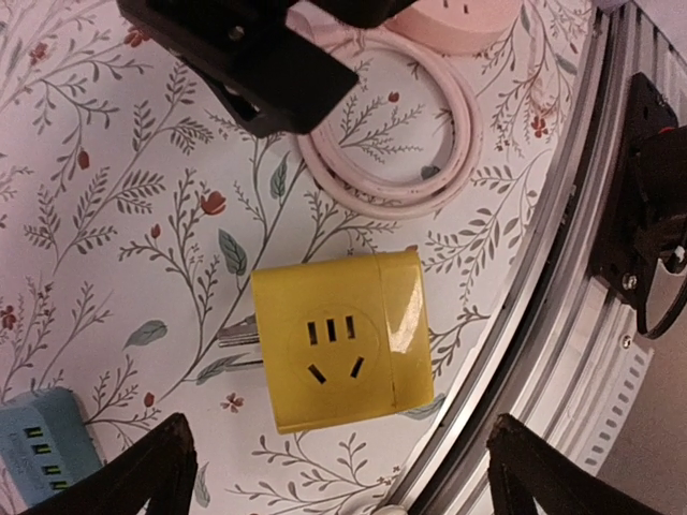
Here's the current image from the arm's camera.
**In a mirror-image copy of this picture, where would the teal power strip be relative to the yellow cube adapter: left or right?
A) left
B) right**
B

**Which border of the image, right or left, is farther from the teal power strip?
A) left
B) right**
B

